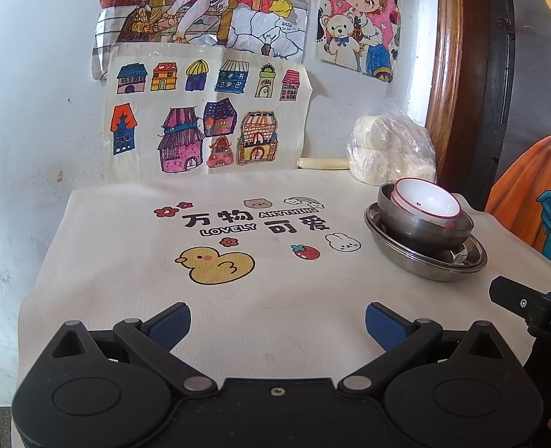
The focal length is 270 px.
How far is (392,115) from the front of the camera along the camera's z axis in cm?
49.1

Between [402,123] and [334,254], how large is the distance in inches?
14.54

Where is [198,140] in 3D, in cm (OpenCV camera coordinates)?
(-13.1, -14.3, 43.6)

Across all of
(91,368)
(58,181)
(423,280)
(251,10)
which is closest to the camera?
(91,368)

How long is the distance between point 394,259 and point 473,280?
11.3 centimetres

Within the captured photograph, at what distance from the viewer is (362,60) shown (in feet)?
1.680

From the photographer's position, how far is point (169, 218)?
0.308 metres

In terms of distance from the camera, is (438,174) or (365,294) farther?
(438,174)

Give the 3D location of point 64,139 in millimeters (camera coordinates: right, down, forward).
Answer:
(-329, -138, 316)

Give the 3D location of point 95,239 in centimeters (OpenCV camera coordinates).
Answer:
(-19.7, 1.4, 25.0)

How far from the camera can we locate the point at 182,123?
0.411 m

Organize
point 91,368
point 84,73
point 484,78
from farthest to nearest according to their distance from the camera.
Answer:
point 484,78 → point 84,73 → point 91,368

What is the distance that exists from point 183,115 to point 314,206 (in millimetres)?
259

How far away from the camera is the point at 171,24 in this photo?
31.9cm

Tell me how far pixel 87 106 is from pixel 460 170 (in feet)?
2.971

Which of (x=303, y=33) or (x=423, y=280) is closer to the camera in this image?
(x=423, y=280)

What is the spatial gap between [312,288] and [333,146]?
43.2cm

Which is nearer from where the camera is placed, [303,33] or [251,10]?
[251,10]

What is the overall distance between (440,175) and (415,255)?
0.505m

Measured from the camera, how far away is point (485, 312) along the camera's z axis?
0.677 ft

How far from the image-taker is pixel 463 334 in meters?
0.077

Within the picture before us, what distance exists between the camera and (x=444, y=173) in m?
0.613

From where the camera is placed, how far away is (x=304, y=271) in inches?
9.79
